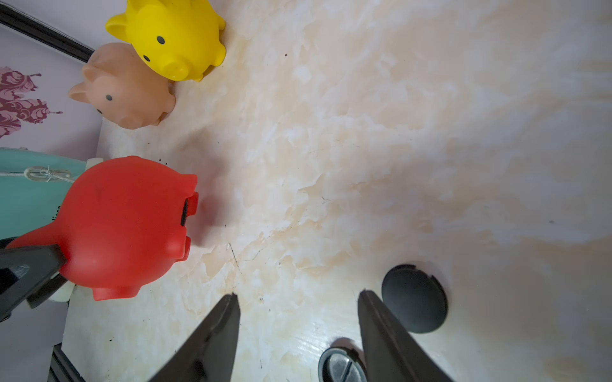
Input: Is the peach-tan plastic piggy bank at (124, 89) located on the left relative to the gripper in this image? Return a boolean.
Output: true
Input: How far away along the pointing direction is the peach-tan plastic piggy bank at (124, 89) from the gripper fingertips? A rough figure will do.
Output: 26cm.
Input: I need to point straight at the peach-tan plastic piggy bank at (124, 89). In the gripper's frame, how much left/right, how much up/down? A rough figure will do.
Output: Left: 25cm; up: 6cm.
